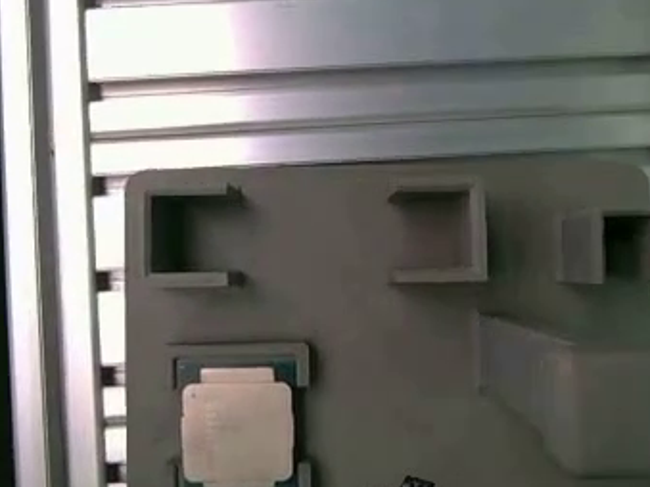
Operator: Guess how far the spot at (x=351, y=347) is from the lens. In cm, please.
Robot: 31.3
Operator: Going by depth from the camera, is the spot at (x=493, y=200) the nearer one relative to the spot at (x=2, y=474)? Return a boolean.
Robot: True
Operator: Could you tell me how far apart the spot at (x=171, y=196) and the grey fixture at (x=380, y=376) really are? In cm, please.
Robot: 11.1
